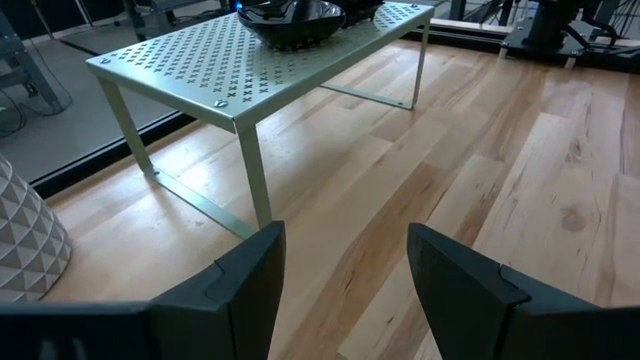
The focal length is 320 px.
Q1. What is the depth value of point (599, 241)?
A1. 0.276 m

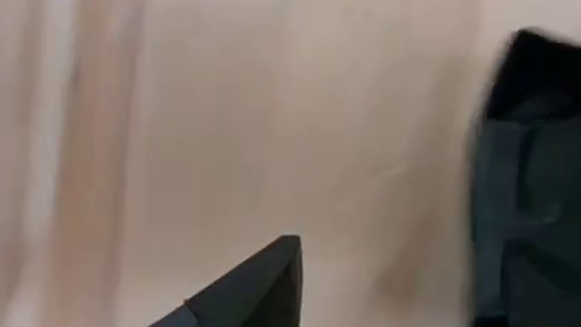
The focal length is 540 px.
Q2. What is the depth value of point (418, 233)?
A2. 0.132 m

